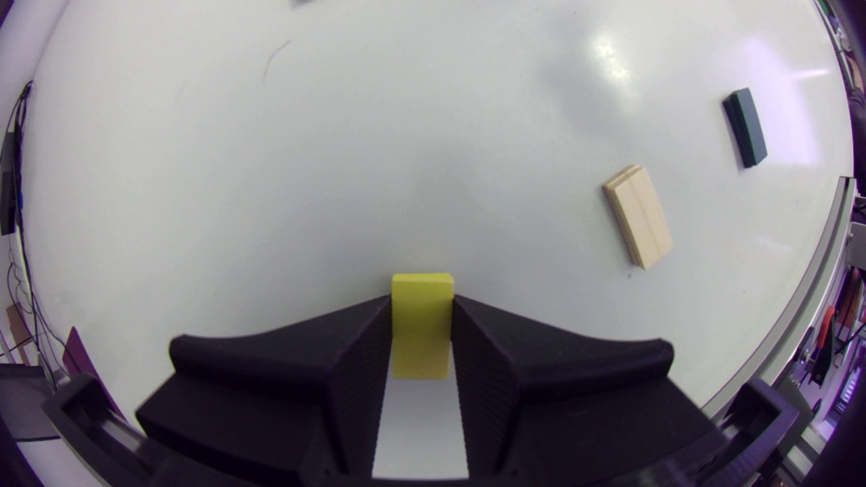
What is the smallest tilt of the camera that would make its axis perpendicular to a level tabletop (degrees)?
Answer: 11
